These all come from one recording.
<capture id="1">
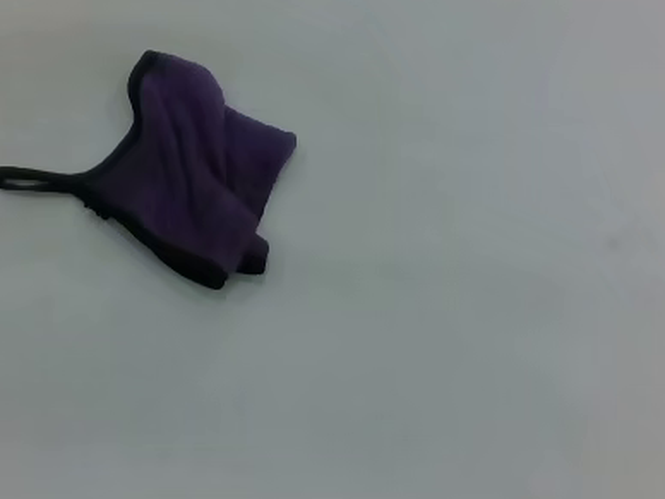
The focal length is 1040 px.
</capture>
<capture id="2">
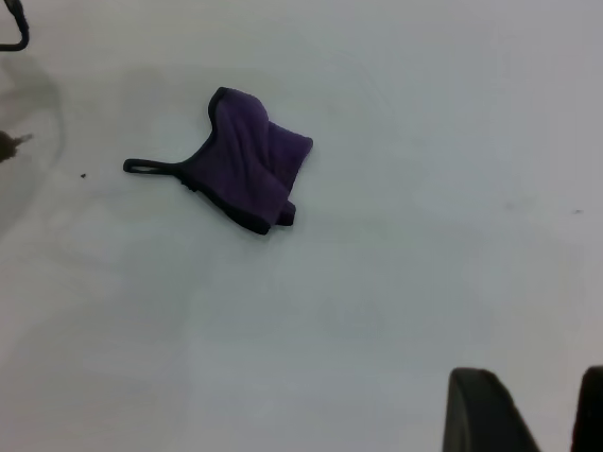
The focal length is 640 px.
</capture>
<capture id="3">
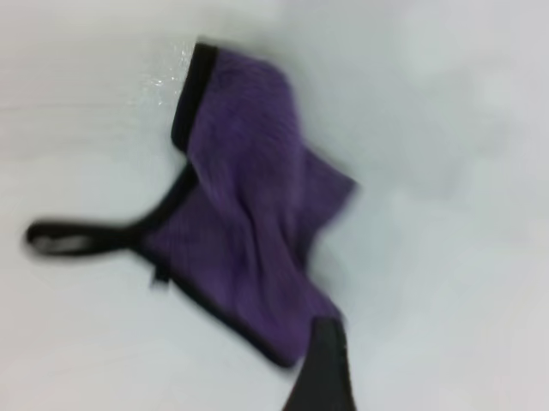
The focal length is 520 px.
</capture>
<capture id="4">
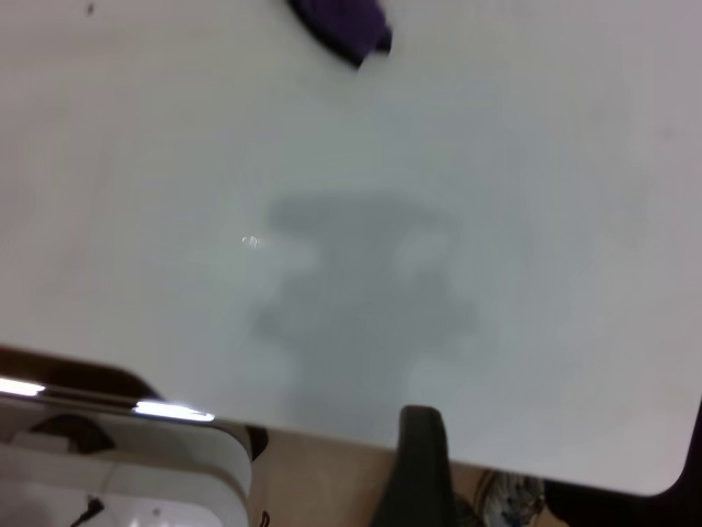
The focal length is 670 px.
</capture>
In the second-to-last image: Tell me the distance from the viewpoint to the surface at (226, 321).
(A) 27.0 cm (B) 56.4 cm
A
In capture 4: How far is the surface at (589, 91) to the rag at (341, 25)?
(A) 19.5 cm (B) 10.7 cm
A
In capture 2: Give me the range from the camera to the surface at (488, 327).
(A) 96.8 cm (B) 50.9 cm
B
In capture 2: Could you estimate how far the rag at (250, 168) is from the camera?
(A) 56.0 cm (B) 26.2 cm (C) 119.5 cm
A
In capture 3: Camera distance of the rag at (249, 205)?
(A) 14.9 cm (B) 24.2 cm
B
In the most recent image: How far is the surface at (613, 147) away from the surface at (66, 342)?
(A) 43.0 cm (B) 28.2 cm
A
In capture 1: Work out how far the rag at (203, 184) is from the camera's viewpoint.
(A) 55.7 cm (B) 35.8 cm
A
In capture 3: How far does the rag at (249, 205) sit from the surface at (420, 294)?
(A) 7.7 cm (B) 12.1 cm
B
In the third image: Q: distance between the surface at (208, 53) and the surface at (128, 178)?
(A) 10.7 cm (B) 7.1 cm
B
